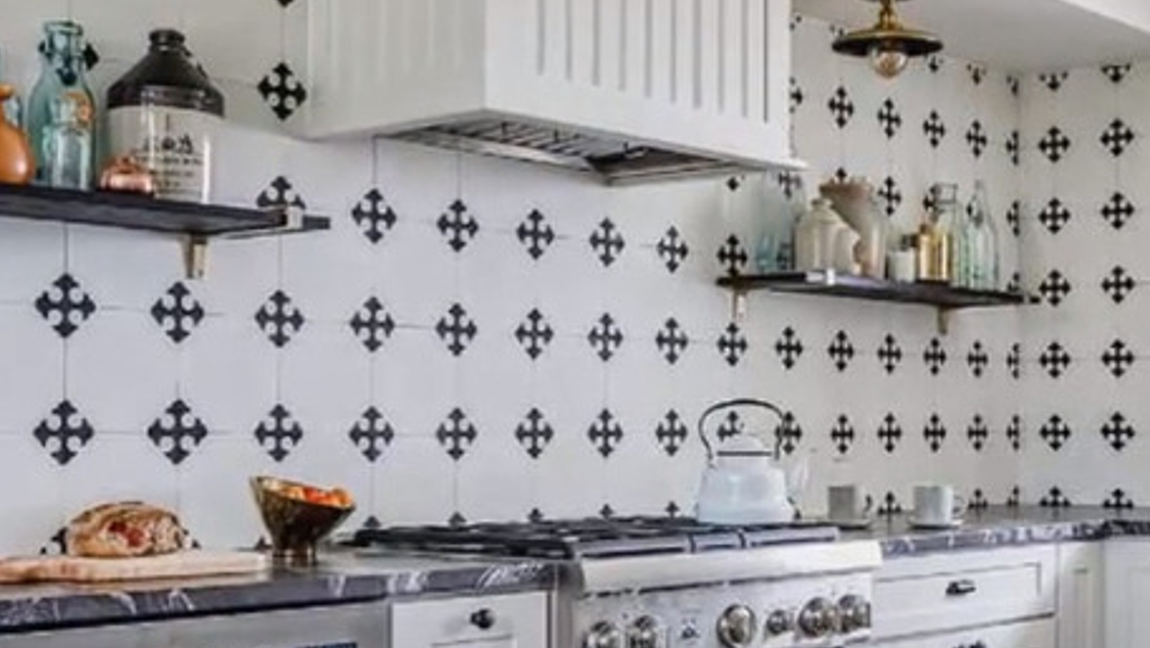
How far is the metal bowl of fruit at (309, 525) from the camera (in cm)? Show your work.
Edge pixels: (255, 505), (356, 506)
Actual span ≈ 15.7 cm
Span in the image = √((356 - 255)² + (506 - 505)²) = 101 px
Focal length ≈ 1880 px
Depth = focal length × actual span / span in the image = 1880 × 15.7 / 101 = 292.2 cm
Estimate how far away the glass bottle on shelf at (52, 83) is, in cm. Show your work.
Edge pixels: (72, 19), (39, 177)
Actual span ≈ 24.3 cm
Span in the image = √((72 - 39)² + (177 - 19)²) = 161 px
Depth = focal length × actual span / span in the image = 1880 × 24.3 / 161 = 283.8 cm
